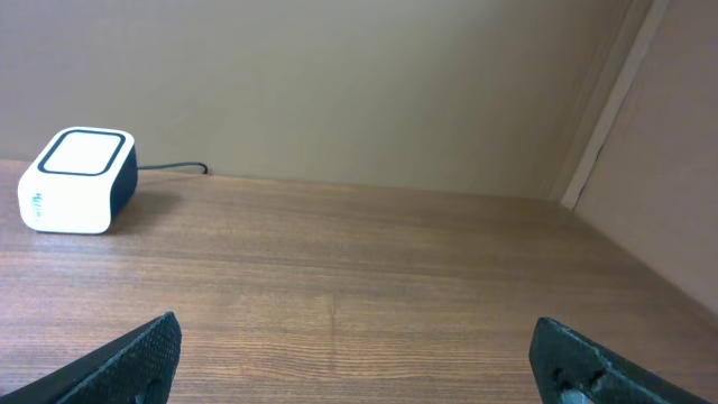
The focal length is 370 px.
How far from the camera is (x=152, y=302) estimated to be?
339 mm

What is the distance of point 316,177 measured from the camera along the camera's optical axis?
2.132 feet

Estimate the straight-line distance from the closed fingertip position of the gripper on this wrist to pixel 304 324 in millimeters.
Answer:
266

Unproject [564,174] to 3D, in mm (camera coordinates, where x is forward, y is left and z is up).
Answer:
(716, -414, 52)

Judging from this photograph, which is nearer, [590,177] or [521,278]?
[521,278]

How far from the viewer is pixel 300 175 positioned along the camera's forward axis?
0.643 meters

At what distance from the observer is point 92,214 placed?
0.406 m

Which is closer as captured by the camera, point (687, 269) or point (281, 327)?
point (281, 327)

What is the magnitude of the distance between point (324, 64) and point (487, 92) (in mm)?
282

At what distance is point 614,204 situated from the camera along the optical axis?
2.096 feet

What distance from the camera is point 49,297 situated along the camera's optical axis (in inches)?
12.78

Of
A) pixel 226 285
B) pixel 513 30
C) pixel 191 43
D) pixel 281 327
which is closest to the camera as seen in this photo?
pixel 281 327

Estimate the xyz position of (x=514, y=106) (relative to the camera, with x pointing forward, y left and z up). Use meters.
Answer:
(0.642, -0.281, 0.168)

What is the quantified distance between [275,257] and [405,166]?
12.79 inches

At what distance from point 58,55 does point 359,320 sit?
0.553 metres

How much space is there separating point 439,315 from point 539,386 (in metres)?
0.307

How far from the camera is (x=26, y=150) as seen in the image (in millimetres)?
559

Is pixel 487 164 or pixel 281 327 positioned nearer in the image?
pixel 281 327

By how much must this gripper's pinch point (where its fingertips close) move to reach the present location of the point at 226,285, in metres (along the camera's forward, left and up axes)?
(0.280, 0.134, -0.053)

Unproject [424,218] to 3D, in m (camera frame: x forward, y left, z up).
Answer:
(0.589, -0.111, -0.029)

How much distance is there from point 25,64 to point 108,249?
0.332 metres

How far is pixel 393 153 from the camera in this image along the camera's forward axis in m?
0.649

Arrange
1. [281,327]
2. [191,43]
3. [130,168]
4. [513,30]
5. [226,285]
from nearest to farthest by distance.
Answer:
[281,327], [226,285], [130,168], [191,43], [513,30]

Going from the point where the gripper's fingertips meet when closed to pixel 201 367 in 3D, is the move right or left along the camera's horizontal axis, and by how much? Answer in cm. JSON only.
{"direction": "left", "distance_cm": 12.1}

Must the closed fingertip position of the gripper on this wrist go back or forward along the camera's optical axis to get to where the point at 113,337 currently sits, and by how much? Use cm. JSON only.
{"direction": "forward", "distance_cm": 20.4}

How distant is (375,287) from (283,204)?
215mm

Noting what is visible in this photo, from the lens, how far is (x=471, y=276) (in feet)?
1.513
